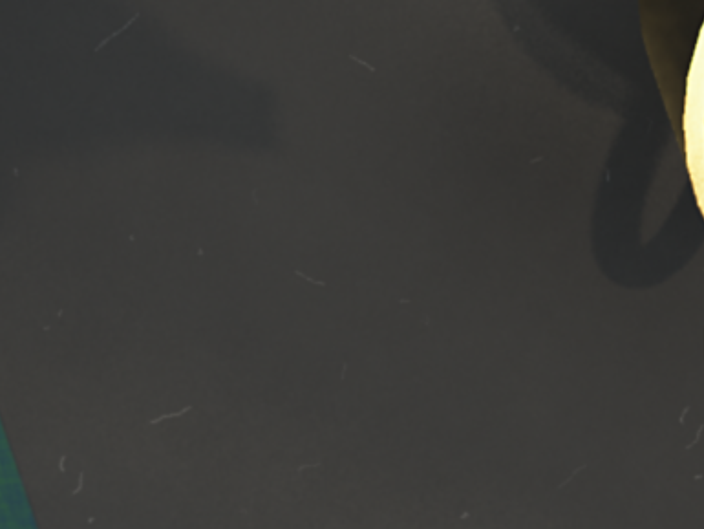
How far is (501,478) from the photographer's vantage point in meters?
0.31

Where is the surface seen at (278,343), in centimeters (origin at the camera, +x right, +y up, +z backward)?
(-1.8, -2.0, -30.4)

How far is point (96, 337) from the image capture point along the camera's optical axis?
1.019 feet

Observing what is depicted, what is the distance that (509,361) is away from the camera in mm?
297

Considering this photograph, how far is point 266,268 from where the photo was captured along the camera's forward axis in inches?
11.66

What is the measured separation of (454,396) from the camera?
30.3 cm

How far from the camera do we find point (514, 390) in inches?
11.82

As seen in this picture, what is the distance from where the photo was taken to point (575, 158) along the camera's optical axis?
0.27 meters

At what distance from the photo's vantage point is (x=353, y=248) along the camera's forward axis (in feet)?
0.95

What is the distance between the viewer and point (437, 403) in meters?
0.30
